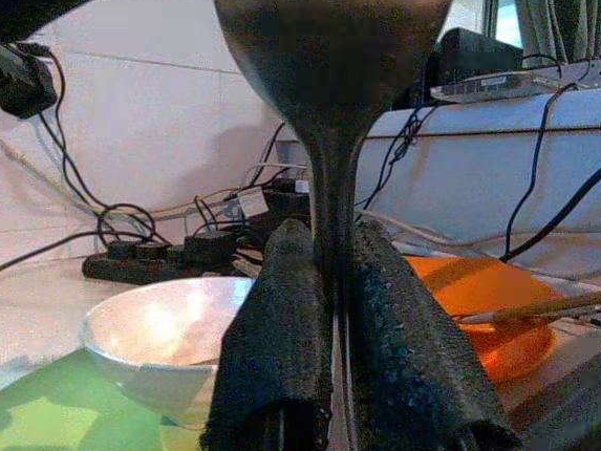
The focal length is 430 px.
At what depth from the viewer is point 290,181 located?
71.3 cm

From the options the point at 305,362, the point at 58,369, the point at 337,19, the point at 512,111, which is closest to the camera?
the point at 305,362

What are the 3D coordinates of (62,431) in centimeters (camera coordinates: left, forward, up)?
(13.7, 24.4, -11.8)

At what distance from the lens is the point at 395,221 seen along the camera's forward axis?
611 millimetres

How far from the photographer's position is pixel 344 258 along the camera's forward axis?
0.083m

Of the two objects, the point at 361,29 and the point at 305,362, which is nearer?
the point at 305,362

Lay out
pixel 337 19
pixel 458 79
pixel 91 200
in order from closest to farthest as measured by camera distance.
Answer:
pixel 337 19
pixel 458 79
pixel 91 200

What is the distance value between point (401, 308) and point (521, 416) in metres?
0.276

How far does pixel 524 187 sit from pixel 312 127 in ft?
1.447

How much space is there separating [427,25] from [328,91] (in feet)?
0.075

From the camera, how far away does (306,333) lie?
62 millimetres

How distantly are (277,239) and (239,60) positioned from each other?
0.038 m

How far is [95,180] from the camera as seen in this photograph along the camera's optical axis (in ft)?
2.180

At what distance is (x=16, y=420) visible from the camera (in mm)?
254

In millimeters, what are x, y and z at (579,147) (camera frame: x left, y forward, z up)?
(-273, 413, 77)

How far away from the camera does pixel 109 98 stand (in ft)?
2.150

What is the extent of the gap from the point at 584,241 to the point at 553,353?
0.433ft

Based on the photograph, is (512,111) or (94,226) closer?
(512,111)

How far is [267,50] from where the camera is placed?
3.24 inches

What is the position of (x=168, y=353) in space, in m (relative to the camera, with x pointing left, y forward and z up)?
(0.095, 0.304, -0.092)

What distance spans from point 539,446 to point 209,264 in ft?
1.244

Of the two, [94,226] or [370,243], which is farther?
[94,226]

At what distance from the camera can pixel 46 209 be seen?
0.629m
